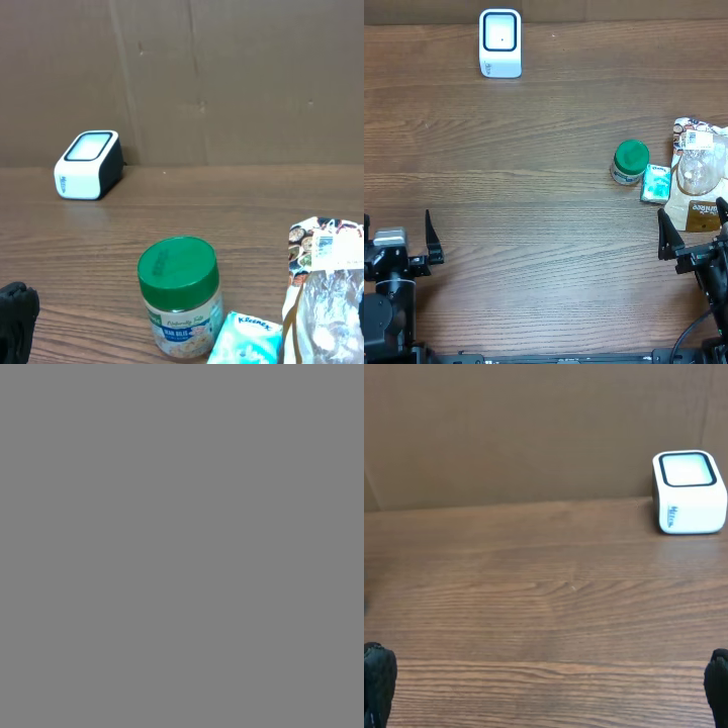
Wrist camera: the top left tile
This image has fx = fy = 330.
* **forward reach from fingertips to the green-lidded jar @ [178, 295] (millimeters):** 116
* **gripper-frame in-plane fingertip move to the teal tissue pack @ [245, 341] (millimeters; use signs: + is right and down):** [+31, +152]
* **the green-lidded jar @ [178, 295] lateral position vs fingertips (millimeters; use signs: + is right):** -21
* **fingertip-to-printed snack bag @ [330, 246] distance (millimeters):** 208
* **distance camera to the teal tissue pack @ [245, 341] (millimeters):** 258
